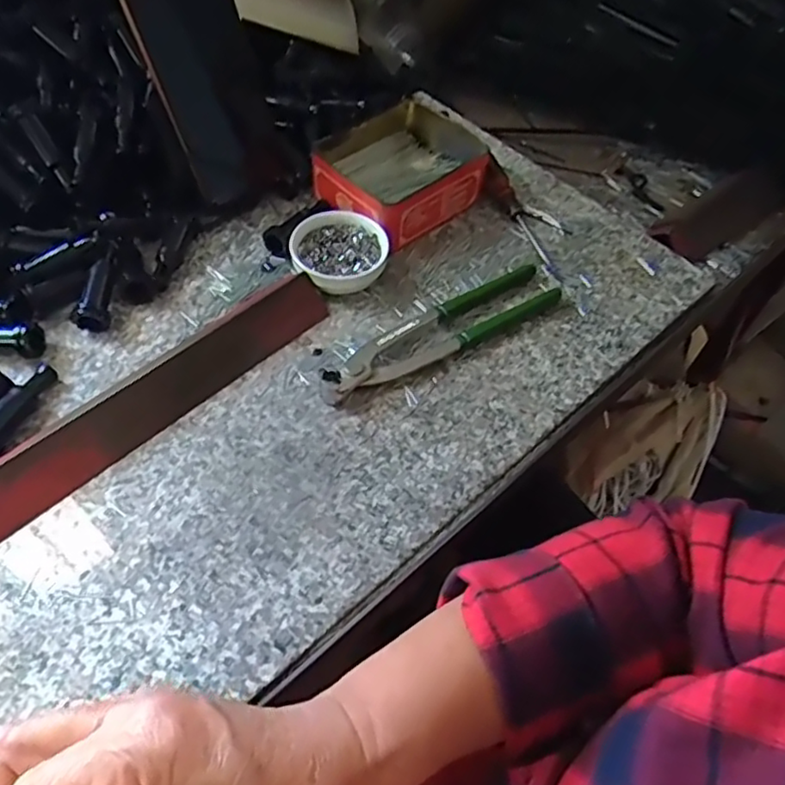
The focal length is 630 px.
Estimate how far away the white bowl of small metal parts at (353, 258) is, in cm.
47.4
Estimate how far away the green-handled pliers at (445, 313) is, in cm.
45.1
